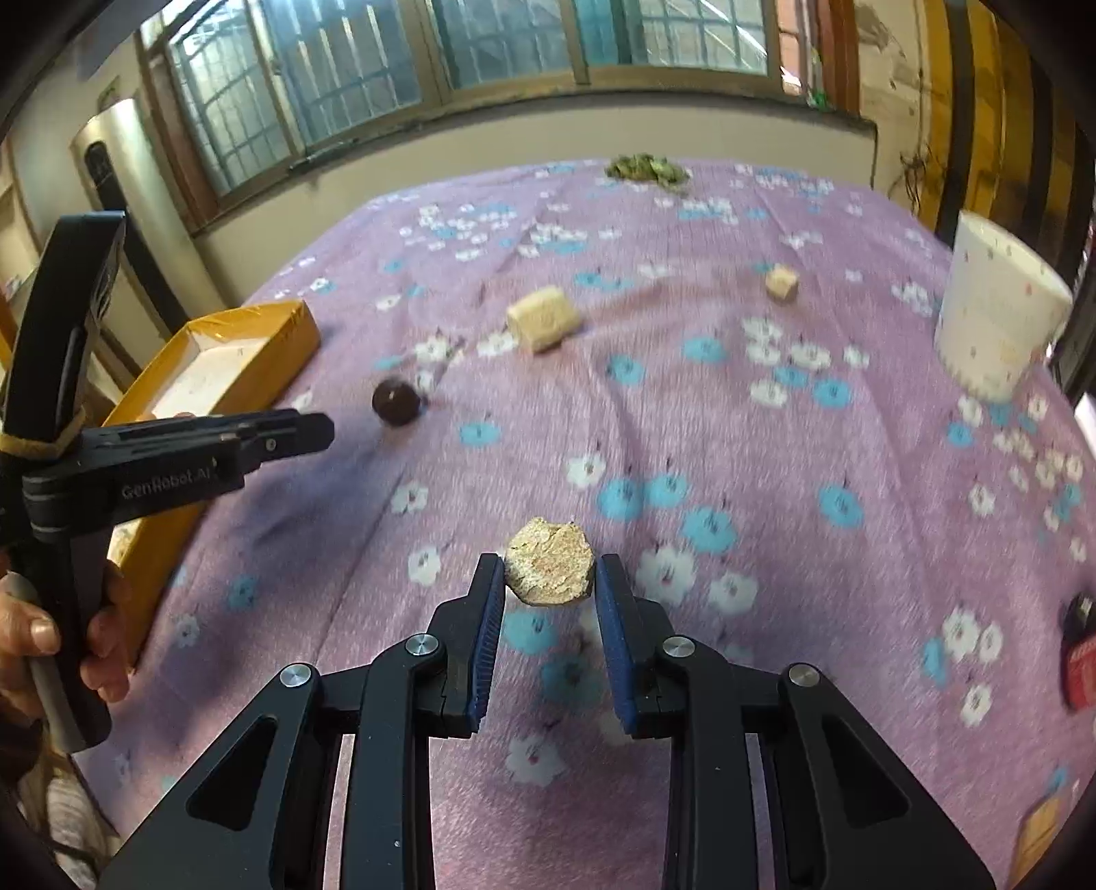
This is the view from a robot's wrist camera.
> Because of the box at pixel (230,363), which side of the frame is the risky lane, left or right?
left
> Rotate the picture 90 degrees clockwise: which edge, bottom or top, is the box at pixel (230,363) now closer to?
top
